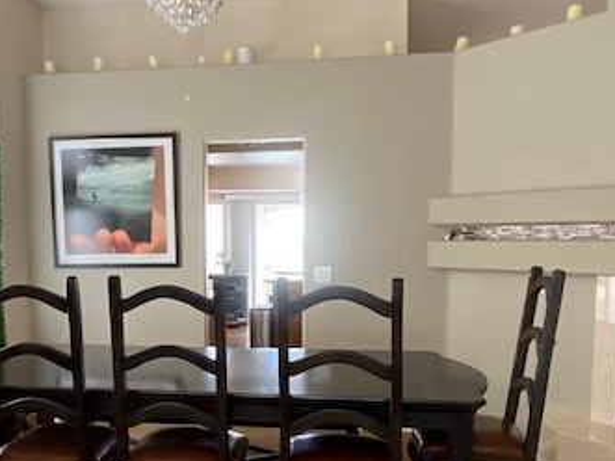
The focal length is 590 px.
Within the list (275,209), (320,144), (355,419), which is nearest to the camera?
(355,419)

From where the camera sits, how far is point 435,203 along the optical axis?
13.6ft

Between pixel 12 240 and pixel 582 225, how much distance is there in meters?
3.74

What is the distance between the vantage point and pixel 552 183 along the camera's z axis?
3.75m

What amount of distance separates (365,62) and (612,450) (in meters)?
2.80

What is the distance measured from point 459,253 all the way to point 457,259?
0.04 meters

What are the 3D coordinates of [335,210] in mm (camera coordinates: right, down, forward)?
(176, -123, 4268)

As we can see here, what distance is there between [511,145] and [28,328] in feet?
12.0

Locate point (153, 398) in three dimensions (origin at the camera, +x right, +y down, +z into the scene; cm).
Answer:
(-61, 67, 221)

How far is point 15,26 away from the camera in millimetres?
4272

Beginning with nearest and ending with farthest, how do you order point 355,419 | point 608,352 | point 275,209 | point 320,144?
1. point 355,419
2. point 608,352
3. point 320,144
4. point 275,209

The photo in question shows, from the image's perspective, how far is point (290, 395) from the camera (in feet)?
7.04

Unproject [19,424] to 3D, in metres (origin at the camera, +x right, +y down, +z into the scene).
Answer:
(-1.43, 0.96, 2.69)

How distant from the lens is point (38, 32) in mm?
4626

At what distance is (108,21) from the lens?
468 cm

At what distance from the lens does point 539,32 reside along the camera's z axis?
12.6ft

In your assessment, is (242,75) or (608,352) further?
(242,75)

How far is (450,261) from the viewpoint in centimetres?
409

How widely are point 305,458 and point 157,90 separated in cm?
307

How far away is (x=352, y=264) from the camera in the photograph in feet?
14.0

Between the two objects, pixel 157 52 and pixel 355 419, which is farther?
pixel 157 52

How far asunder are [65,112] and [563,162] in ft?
11.2
